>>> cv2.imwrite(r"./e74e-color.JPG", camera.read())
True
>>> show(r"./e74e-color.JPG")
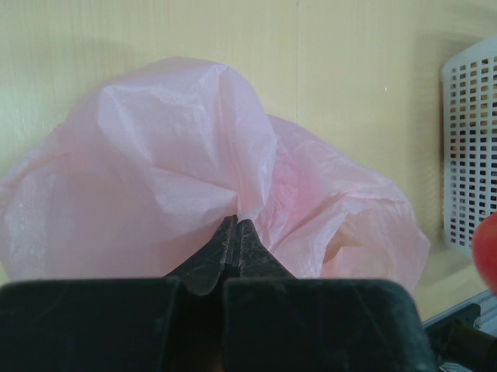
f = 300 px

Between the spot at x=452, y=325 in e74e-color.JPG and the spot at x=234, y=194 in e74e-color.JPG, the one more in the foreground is the spot at x=234, y=194 in e74e-color.JPG.
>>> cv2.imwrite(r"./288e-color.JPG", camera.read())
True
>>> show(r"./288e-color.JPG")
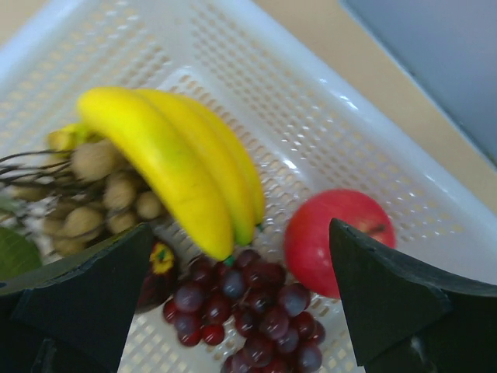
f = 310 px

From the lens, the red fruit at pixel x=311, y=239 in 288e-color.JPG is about 0.21 meters away.
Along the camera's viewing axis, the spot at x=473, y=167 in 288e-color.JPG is 0.28 meters out.
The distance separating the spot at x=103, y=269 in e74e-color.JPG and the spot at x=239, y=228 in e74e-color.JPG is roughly 0.10 meters.
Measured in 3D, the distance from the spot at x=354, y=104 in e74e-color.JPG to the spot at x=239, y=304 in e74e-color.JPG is 0.35 meters.
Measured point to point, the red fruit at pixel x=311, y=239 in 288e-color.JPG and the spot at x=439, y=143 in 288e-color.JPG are 0.18 meters apart.
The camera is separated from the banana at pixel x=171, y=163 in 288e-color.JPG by 0.19 meters.
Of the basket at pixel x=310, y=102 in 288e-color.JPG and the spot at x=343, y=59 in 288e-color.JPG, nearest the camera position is the basket at pixel x=310, y=102 in 288e-color.JPG.
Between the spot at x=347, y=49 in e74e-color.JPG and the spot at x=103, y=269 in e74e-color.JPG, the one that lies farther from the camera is the spot at x=347, y=49 in e74e-color.JPG.
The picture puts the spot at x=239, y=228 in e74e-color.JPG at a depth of 0.13 meters.
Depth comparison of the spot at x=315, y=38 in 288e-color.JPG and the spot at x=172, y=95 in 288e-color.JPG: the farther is the spot at x=315, y=38 in 288e-color.JPG.
